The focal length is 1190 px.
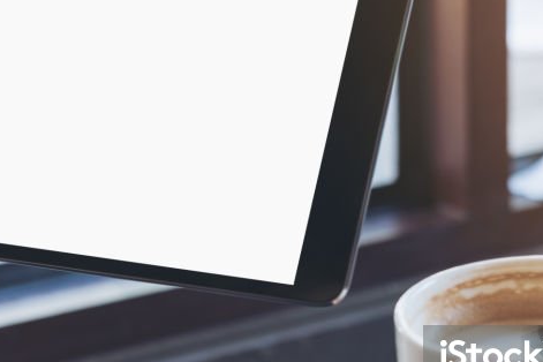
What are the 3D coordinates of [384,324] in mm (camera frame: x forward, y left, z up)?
(1795, -172, -218)

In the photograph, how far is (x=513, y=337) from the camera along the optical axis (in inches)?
22.0

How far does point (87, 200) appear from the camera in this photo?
0.78 metres

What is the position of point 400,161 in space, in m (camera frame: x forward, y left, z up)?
(1.89, -0.21, 0.03)

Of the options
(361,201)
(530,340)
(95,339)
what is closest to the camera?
(530,340)

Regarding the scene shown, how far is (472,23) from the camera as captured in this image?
5.78 feet

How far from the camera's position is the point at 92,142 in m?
0.79

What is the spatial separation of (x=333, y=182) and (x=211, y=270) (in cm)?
9

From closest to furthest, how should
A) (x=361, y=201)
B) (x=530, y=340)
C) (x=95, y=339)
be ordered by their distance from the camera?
(x=530, y=340) < (x=361, y=201) < (x=95, y=339)

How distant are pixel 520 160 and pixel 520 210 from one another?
0.18m

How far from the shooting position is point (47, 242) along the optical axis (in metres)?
0.77

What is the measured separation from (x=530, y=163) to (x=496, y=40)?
33 centimetres

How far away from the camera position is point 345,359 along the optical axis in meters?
1.77

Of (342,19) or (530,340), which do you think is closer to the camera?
(530,340)

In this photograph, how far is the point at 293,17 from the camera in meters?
0.73

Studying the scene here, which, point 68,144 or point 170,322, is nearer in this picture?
point 68,144

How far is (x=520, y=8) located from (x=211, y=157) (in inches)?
82.3

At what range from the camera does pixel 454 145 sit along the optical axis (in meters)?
1.82

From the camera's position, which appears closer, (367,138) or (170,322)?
(367,138)

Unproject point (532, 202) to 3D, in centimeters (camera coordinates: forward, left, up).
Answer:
(191, -42, -3)

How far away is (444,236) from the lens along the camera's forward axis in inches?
72.0

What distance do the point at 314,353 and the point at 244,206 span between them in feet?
3.52

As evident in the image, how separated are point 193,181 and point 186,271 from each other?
0.06 m
